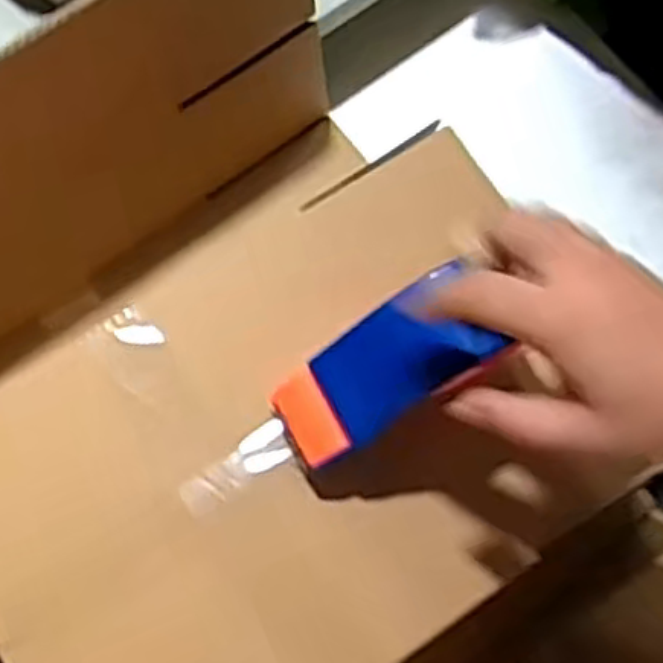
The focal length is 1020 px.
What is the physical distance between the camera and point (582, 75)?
77.9 centimetres

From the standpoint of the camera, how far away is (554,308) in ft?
1.43

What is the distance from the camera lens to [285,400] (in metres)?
0.55

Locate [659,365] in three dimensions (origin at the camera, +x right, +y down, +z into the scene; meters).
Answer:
(0.129, 0.011, 0.429)

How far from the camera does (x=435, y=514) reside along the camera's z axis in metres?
0.57

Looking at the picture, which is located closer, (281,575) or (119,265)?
(281,575)

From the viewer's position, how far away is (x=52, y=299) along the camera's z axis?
2.205 feet

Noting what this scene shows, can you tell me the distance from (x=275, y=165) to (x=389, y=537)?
289mm

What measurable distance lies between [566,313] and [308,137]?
346 mm

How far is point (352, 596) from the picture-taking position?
570mm

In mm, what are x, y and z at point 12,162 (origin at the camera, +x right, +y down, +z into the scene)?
(-206, -109, 636)

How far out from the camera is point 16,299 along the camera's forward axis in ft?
2.19

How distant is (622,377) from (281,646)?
9.55 inches

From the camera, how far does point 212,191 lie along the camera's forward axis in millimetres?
717

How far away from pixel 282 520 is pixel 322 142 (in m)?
0.29

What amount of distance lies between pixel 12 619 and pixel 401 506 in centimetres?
21.2

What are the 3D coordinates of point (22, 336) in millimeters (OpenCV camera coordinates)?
(-208, 3, 676)

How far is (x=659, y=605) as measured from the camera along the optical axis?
2.182 ft

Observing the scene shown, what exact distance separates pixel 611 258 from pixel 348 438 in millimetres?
166
